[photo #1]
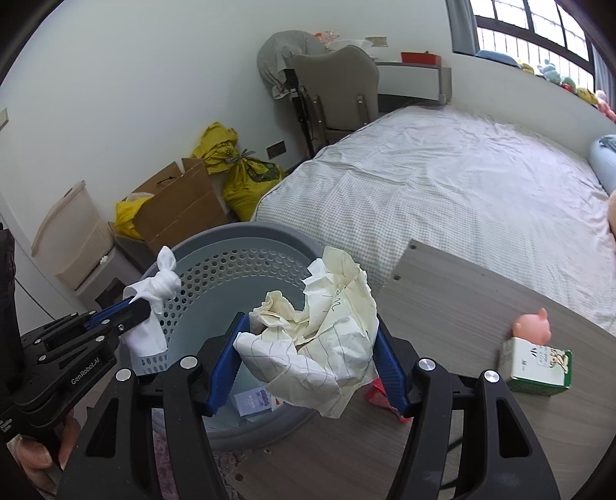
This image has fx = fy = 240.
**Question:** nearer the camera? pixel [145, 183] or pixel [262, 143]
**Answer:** Pixel [145, 183] is closer.

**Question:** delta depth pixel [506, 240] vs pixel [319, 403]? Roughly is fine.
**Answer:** Pixel [506, 240] sits 248 millimeters further back.

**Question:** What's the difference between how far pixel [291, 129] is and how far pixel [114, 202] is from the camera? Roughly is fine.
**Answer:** 680 millimeters farther.

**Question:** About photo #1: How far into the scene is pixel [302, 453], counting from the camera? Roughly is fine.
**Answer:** The camera is 134 millimeters from pixel [302, 453].

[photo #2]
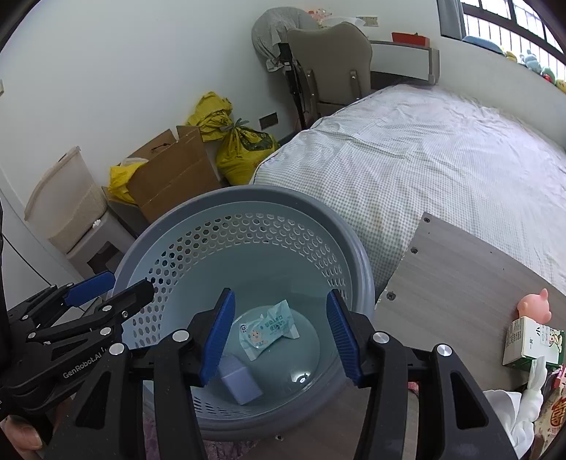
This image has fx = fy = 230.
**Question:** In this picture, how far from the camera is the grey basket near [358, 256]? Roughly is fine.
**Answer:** I'd say 176 millimeters.

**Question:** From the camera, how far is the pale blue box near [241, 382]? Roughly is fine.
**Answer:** 215 millimeters or so.

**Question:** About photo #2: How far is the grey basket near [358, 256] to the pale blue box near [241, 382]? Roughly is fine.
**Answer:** Looks like 195 millimeters.

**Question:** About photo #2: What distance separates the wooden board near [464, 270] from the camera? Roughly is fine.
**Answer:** 164 millimeters from the camera.

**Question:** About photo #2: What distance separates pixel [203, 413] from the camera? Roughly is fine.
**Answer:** The camera is 123 millimeters from pixel [203, 413].

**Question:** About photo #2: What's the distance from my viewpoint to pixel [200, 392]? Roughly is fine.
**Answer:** Somewhere near 192 millimeters.

